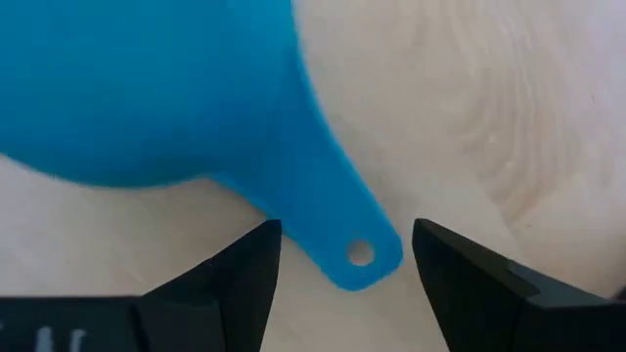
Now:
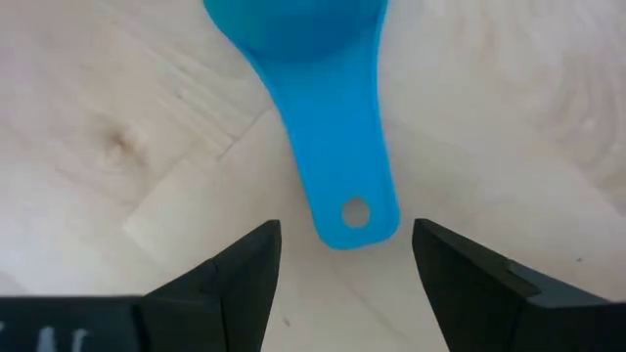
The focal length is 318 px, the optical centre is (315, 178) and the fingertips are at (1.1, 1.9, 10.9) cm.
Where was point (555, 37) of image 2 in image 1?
[476, 47]
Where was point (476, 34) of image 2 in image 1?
[407, 29]
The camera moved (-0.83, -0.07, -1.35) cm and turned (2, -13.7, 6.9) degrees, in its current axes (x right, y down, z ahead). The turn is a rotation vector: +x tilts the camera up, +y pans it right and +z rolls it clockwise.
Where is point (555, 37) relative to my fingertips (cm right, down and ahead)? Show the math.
In image 1: (476, 47)
Lens distortion: small
Corrected for the turn = (476, 47) rotated by (-2, 13.7, -6.9) degrees = (563, 14)
Disparity in y = 14 - 37 = -23 px
Pixels from centre = 14 - 178 = -164 px
Depth = (focal length * move down - pixels from centre * move ahead) / disparity = (318 * (-0.07) - (-164) * (-1.35)) / (-23) = (-22.26 - 221.4) / (-23) = -243.66 / (-23) = 10.6 cm
Right of the camera = (x - centre x) * depth / focal length = (555 - 315) * 10.6 / 318 = 8.0 cm
Down from the camera = (y - centre y) * depth / focal length = (37 - 178) * 10.6 / 318 = -4.7 cm
Offset = (right, down, depth) - fingertips = (8.0, -4.7, 10.6) - (1.1, 1.9, 10.9) = (6.9, -6.6, -0.3) cm
Is that point where the fingertips would close? no
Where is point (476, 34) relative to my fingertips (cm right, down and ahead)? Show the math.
In image 1: (407, 29)
Lens distortion: small
Corrected for the turn = (407, 29) rotated by (-2, 13.7, -6.9) degrees = (474, 13)
Disparity in y = 13 - 34 = -21 px
Pixels from centre = 13 - 178 = -165 px
Depth = (focal length * move down - pixels from centre * move ahead) / disparity = (318 * (-0.07) - (-165) * (-1.35)) / (-21) = (-22.26 - 222.75) / (-21) = -245.01 / (-21) = 11.7 cm
Right of the camera = (x - centre x) * depth / focal length = (476 - 315) * 11.7 / 318 = 5.9 cm
Down from the camera = (y - centre y) * depth / focal length = (34 - 178) * 11.7 / 318 = -5.3 cm
Offset = (right, down, depth) - fingertips = (5.9, -5.3, 11.7) - (1.1, 1.9, 10.9) = (4.8, -7.2, 0.8) cm
Is that point where the fingertips would close? no
